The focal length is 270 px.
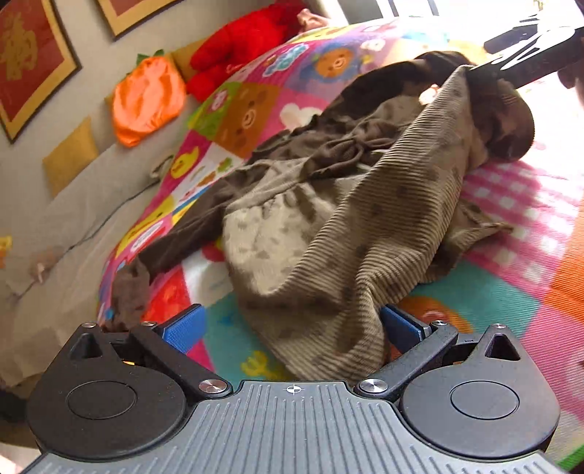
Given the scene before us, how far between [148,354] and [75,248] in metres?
1.367

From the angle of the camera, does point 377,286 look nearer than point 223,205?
Yes

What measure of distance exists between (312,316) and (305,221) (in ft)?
0.341

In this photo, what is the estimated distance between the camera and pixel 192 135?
0.811m

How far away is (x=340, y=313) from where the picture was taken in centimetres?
15.9

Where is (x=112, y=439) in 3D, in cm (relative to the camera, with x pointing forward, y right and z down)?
(3.5, -3.7, 4.0)

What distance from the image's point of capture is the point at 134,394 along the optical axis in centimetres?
5.1

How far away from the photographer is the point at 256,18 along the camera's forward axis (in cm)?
76.9

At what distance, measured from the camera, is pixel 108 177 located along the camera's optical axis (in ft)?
3.281

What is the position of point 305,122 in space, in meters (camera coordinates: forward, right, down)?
(0.515, 0.024, -0.239)

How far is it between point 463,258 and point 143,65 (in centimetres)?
135.8

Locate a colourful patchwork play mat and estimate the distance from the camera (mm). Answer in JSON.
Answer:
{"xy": [248, 116], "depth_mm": 607}

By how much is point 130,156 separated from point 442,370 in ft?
4.082

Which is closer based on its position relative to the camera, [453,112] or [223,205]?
[453,112]

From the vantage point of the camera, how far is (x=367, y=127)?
31.5cm

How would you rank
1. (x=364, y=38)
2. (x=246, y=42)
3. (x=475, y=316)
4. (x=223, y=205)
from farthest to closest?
1. (x=246, y=42)
2. (x=364, y=38)
3. (x=223, y=205)
4. (x=475, y=316)

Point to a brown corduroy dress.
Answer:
(328, 204)

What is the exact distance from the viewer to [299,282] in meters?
0.172

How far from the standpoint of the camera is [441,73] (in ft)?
1.028
